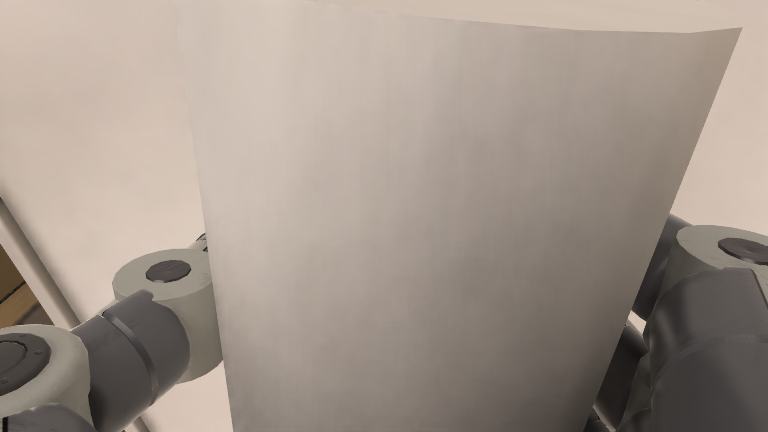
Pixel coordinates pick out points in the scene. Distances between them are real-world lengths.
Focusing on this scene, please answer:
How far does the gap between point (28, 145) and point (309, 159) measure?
430 millimetres

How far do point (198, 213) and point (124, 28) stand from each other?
0.479 ft

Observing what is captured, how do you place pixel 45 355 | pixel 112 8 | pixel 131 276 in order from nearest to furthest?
pixel 45 355 < pixel 131 276 < pixel 112 8

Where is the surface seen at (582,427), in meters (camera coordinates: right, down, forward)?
(0.026, 0.028, 0.065)

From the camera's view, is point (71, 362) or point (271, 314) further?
point (71, 362)

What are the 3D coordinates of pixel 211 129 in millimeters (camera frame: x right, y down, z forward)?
(-21, -11, 60)

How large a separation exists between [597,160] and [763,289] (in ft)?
0.184

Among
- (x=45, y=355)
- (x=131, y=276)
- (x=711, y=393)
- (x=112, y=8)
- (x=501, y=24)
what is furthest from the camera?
(x=112, y=8)

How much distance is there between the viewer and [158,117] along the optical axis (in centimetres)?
37.2

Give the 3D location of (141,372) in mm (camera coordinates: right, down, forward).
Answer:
(-52, 33, 105)

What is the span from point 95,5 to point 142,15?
0.031m

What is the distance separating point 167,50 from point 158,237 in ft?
0.505

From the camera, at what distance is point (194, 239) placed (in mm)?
415

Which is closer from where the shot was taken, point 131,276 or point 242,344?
point 242,344

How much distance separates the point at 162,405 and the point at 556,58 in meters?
0.551

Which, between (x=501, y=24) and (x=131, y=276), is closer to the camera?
(x=501, y=24)

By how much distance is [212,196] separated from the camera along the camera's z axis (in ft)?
0.223

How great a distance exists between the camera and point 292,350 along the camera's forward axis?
0.061 meters

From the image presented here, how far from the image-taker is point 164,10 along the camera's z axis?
341 millimetres

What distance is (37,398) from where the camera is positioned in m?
0.084

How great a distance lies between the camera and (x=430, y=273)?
45 millimetres

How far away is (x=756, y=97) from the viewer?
37.7cm

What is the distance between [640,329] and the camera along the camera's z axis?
0.467 meters
